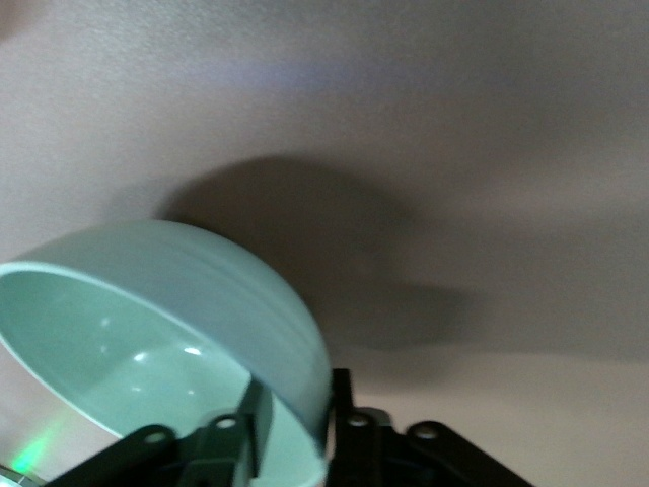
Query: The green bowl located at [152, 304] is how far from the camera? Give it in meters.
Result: 0.099
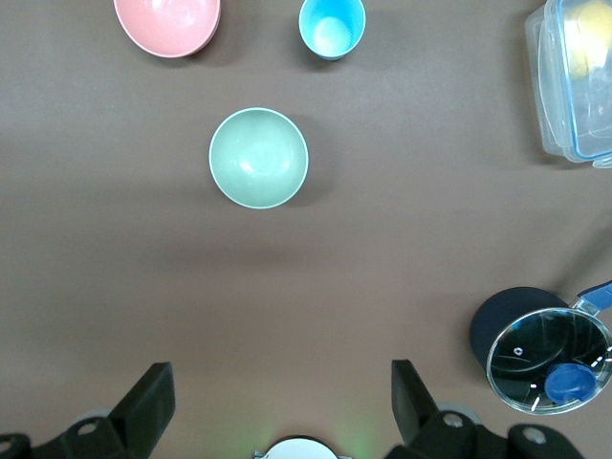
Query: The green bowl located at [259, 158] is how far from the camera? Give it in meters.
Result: 0.544
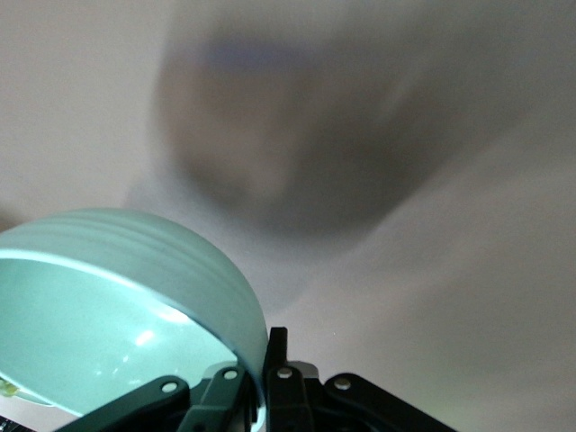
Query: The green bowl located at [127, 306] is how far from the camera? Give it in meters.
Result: 0.189
